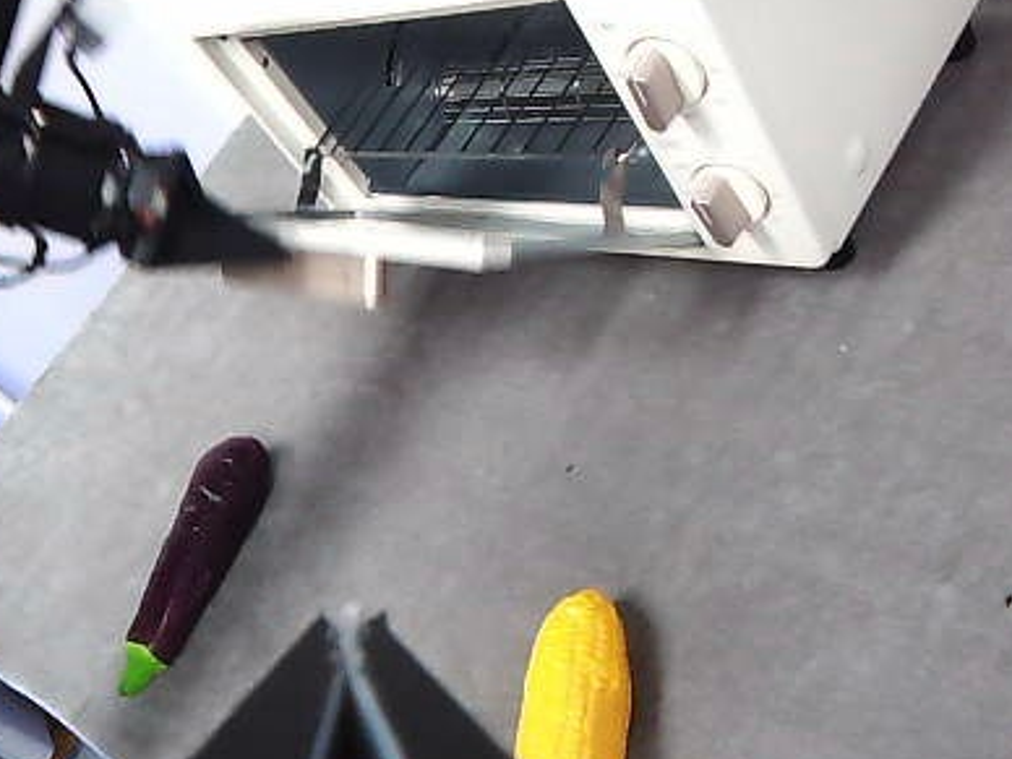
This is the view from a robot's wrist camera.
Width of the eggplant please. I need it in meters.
0.040 metres.

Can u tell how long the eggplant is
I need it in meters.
0.167 metres.

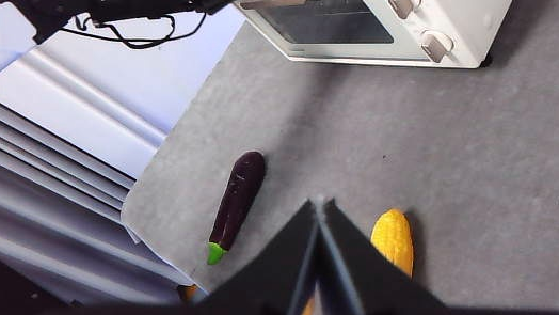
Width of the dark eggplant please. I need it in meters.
0.042 metres.

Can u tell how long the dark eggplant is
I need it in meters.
0.165 metres.

